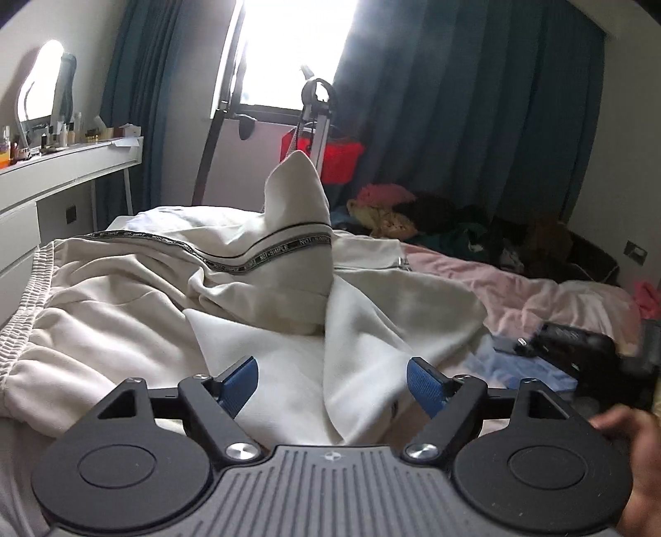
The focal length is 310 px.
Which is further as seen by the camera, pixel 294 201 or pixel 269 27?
pixel 269 27

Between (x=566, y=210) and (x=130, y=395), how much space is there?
2.40 meters

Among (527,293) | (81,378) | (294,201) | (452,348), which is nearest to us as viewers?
(81,378)

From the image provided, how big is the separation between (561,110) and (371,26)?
1.34 meters

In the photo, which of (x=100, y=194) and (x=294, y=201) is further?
(x=100, y=194)

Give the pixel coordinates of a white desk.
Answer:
(62, 173)

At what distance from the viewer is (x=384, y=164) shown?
161.4cm

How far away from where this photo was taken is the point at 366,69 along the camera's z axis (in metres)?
1.38

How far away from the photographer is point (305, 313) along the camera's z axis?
0.36m

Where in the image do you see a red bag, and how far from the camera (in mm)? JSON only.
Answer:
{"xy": [330, 159], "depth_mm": 1233}

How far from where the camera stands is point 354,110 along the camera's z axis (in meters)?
1.47

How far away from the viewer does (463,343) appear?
0.47 m

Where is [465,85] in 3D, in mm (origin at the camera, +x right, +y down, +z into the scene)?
(762, -1143, 1376)

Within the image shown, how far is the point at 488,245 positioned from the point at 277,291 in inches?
50.49

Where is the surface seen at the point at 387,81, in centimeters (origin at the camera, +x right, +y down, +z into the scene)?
(30.1, -111.2, 141.0)

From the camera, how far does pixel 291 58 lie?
1.47m

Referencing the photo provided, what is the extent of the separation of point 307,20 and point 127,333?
1.94m

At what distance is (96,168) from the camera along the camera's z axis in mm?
1026

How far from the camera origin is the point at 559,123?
141.5 cm
